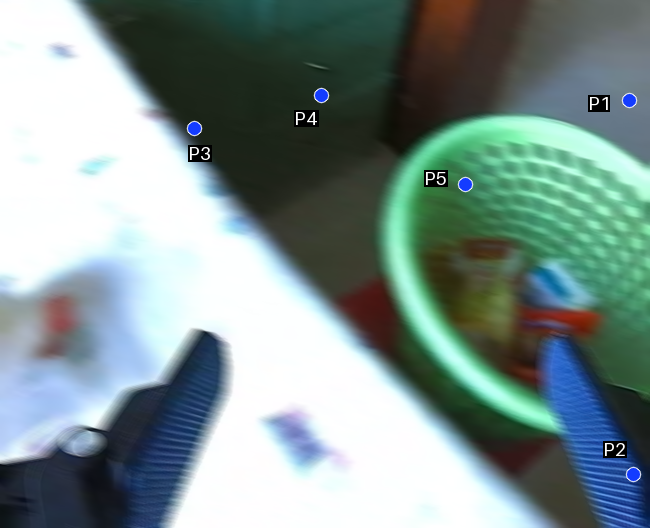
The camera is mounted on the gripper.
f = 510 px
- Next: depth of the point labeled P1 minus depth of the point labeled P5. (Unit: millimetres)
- 1312mm
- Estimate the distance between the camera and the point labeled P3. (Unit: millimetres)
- 882mm
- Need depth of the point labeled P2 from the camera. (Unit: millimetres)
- 68mm
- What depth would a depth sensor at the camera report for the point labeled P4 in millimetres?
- 1049mm
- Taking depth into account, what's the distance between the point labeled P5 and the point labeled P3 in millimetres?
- 609mm
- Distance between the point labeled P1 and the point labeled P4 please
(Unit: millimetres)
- 1457mm
